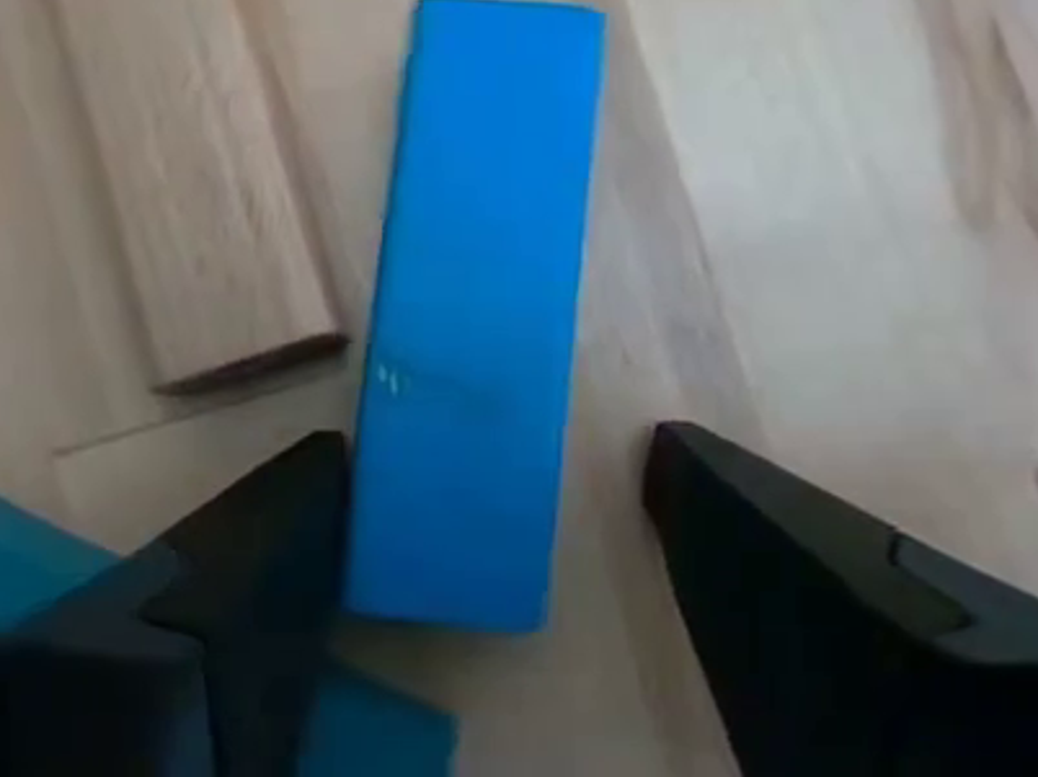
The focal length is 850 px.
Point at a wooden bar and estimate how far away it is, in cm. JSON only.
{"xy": [179, 156], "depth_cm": 10.8}
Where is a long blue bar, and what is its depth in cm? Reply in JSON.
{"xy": [476, 365], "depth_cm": 8.6}
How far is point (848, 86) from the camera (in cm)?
10.4
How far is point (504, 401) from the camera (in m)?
0.086
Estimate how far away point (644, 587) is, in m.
0.099
